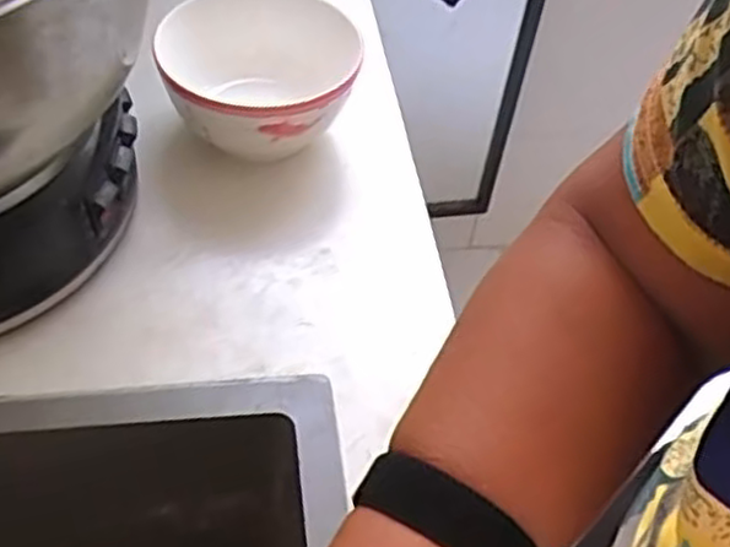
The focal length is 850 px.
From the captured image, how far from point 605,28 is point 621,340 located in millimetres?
1011

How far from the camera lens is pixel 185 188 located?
21.72 inches

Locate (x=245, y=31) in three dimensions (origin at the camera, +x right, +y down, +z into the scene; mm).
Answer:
(-78, -157, 556)

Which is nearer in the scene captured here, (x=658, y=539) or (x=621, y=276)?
(x=621, y=276)

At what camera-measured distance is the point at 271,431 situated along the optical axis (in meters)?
0.465

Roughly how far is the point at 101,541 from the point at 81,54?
316mm

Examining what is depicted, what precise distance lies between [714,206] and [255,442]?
11.45 inches

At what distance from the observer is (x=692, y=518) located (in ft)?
0.842

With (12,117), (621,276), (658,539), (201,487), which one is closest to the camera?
(621,276)

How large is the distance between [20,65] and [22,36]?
1.3 centimetres

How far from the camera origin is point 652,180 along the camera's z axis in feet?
0.919

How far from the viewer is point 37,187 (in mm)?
431

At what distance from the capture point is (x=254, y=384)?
1.545 ft

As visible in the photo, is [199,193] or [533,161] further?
[533,161]

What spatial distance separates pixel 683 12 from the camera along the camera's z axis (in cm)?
126.2

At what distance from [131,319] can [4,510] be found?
135 mm

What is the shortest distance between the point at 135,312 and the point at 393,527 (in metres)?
0.268

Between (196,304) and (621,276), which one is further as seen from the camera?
(196,304)

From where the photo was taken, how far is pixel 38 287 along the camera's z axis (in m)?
0.460

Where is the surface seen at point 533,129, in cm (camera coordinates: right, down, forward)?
(24.6, -21.1, 127.2)

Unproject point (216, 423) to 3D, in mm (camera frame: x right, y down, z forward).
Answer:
(-82, 82, 459)

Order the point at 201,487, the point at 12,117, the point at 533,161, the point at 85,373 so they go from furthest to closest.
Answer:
1. the point at 533,161
2. the point at 201,487
3. the point at 85,373
4. the point at 12,117

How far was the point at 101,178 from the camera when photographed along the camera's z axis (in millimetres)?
472
